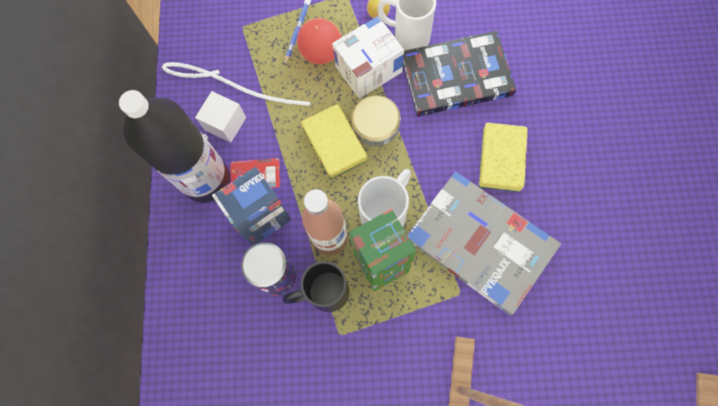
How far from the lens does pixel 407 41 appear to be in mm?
1016

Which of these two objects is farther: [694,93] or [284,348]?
[694,93]

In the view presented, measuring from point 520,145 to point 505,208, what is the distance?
115 millimetres

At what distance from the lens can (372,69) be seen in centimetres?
95.9

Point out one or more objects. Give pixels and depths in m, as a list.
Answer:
- mug (410, 26): 0.971 m
- can (268, 269): 0.828 m

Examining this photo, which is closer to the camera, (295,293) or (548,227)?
(295,293)

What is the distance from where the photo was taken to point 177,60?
3.492 feet

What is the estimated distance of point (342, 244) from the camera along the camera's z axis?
3.009ft

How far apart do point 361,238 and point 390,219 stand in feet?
0.155

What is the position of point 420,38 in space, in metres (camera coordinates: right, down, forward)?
(0.109, -0.293, 1.007)

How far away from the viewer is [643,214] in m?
0.955

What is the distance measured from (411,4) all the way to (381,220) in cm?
45.7

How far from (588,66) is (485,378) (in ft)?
1.929

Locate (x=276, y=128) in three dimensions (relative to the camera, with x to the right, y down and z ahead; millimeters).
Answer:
(-148, -133, 1017)

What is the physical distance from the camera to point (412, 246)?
0.753 m

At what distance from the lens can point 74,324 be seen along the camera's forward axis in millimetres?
1001

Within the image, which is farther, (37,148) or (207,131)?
(207,131)

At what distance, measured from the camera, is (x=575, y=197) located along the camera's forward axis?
0.967 meters
